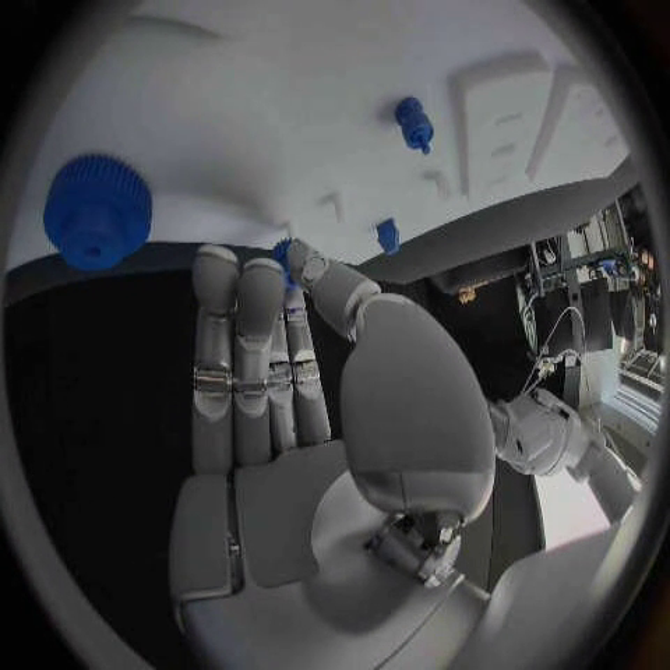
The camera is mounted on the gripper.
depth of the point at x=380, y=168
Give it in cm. 9.5cm
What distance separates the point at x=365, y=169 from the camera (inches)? 3.8in
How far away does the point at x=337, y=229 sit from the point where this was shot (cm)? 16.2cm
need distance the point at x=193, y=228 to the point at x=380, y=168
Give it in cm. 12.4cm
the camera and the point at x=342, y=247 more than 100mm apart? Yep
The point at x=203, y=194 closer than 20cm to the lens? Yep
